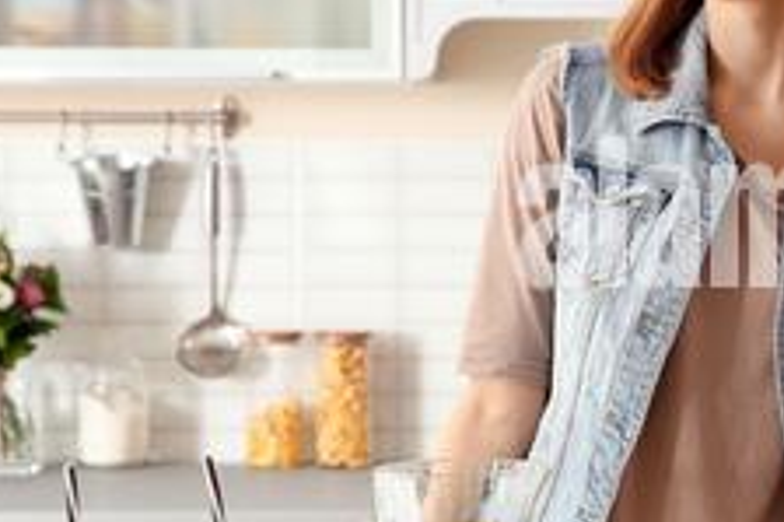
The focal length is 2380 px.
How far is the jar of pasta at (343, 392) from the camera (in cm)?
367.4
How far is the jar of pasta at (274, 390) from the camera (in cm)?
370.1
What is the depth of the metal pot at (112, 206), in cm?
372.3
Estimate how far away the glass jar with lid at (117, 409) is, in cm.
367.2
